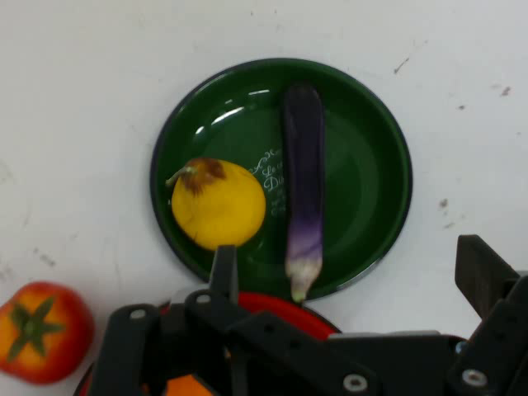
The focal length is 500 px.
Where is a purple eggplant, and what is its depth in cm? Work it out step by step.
Pixel: (304, 190)
Edges: (287, 194), (324, 194)
Size in the image = 324 - 287 = 37 px
Physical size ~ 3.1 cm
Depth = focal length * physical size / size in the image = 500 * 3.1 / 37 = 41.9 cm
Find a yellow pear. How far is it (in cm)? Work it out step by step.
Pixel: (219, 205)
Edges: (183, 230), (251, 173)
Size in the image = sqrt((251 - 183)**2 + (230 - 173)**2) = 89 px
Physical size ~ 7.1 cm
Depth = focal length * physical size / size in the image = 500 * 7.1 / 89 = 39.9 cm
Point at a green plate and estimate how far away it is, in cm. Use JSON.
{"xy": [371, 181], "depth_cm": 44.2}
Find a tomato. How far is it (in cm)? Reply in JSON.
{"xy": [40, 330], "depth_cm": 35.1}
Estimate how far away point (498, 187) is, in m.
0.44
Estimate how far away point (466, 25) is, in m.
0.50
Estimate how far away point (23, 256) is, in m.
0.43
